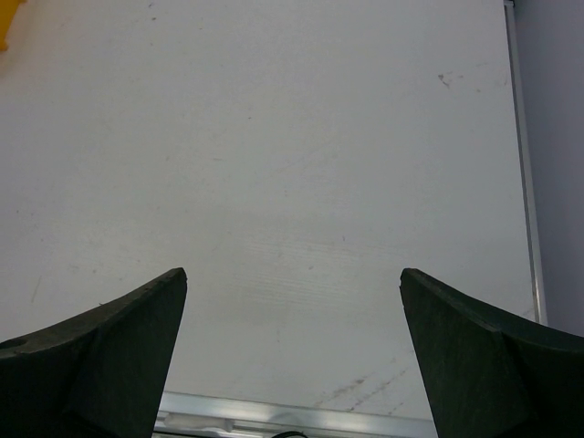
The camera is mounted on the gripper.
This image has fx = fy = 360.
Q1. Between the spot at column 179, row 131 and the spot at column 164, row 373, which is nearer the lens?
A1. spot at column 164, row 373

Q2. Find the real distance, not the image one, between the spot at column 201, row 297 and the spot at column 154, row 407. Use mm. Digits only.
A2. 291

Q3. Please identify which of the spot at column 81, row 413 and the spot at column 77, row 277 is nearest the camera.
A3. spot at column 81, row 413

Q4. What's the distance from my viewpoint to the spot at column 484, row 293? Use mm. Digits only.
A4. 418

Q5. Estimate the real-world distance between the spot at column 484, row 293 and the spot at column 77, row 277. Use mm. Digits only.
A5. 468

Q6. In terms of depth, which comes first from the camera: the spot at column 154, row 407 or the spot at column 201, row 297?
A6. spot at column 154, row 407

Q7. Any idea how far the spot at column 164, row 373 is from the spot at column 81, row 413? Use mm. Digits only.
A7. 49

